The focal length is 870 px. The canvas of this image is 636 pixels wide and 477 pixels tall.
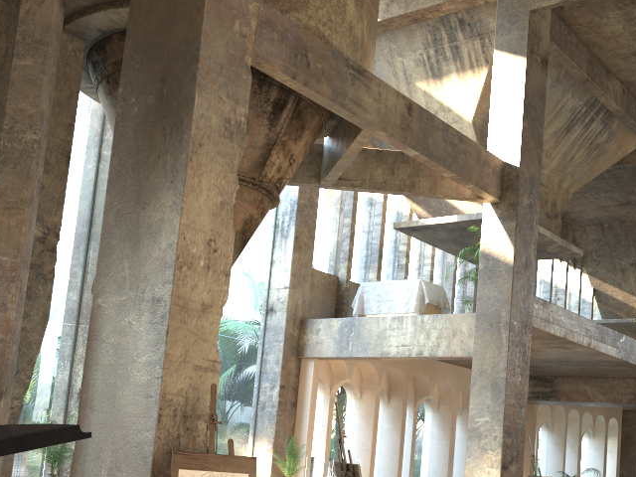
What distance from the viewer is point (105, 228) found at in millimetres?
8131

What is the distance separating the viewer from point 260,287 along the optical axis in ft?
190

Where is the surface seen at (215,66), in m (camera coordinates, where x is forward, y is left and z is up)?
(7.94, 0.88, 1.48)

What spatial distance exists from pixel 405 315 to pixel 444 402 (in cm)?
482

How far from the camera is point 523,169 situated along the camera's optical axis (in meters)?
13.5

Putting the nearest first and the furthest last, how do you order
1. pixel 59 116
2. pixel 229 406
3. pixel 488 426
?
pixel 59 116 < pixel 488 426 < pixel 229 406

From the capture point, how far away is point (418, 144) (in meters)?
11.9

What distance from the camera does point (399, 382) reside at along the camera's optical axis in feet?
59.2

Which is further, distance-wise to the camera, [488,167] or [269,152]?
[488,167]

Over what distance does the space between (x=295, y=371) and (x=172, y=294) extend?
890 cm

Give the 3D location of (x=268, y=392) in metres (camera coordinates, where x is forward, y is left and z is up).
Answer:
(15.75, 0.90, -2.78)

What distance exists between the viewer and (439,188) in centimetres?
1357

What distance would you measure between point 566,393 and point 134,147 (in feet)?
47.1

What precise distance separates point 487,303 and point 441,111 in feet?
15.3

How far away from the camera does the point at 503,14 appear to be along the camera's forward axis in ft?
47.3

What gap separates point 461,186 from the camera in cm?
1356

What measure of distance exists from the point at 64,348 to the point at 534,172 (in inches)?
1172

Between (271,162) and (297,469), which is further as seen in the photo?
(297,469)

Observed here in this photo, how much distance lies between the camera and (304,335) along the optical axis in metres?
16.0

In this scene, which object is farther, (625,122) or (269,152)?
(625,122)

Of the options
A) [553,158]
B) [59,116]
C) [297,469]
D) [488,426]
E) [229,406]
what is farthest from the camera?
[229,406]

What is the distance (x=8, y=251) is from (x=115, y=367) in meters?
1.41

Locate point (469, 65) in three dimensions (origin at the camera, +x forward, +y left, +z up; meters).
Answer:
(15.79, -2.70, 3.06)
